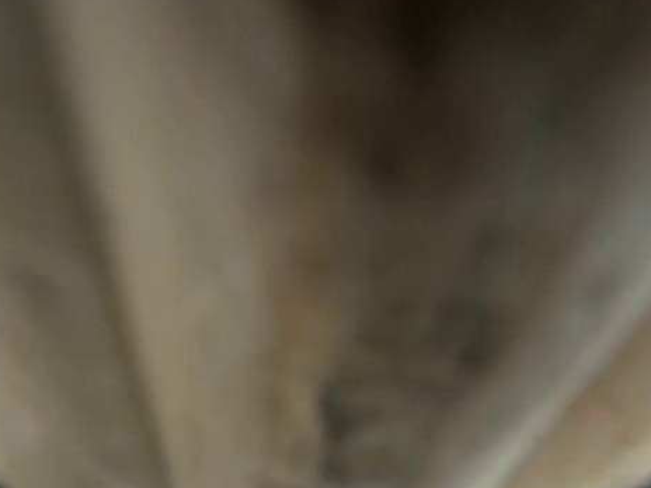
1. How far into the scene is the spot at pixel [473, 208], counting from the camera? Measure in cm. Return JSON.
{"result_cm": 6.2}
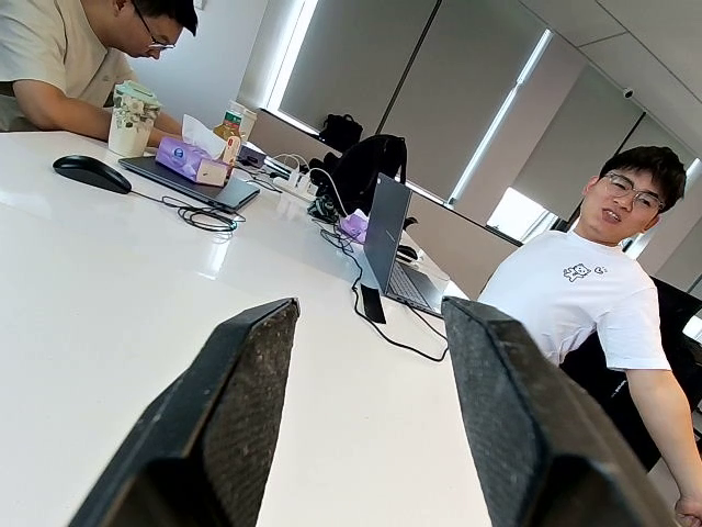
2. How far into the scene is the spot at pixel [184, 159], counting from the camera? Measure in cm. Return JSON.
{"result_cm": 75.9}
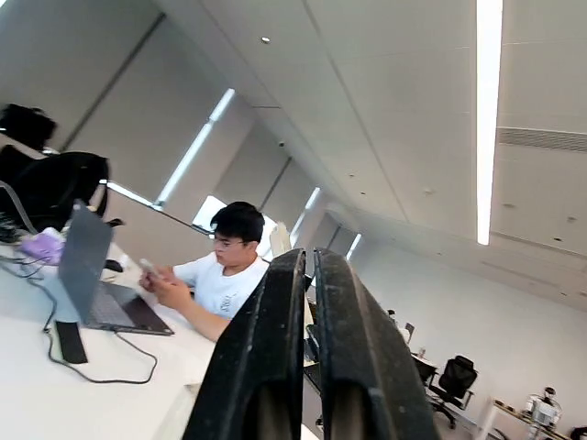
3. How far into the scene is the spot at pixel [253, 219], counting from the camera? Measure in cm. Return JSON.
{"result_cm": 105.8}
